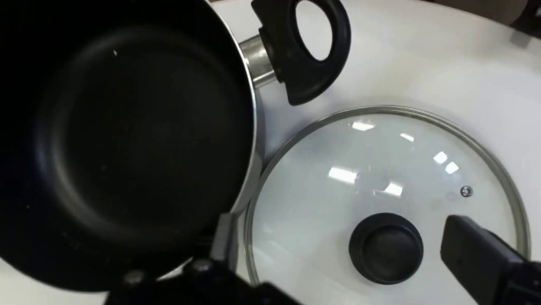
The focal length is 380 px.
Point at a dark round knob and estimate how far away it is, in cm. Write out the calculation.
Pixel: (384, 240)
Edge pixels: (349, 248), (423, 248)
Apparent span = 423 − 349 = 74 px
True span ≈ 5.8 cm
Depth = focal length × true span / apparent span = 380 × 5.8 / 74 = 29.8 cm
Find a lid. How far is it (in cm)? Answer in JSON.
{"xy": [382, 170], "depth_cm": 35.5}
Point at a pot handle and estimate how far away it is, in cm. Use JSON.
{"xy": [307, 75], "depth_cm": 25.0}
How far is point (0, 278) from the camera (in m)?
0.407
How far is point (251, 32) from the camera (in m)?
0.375
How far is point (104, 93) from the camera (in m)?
0.381
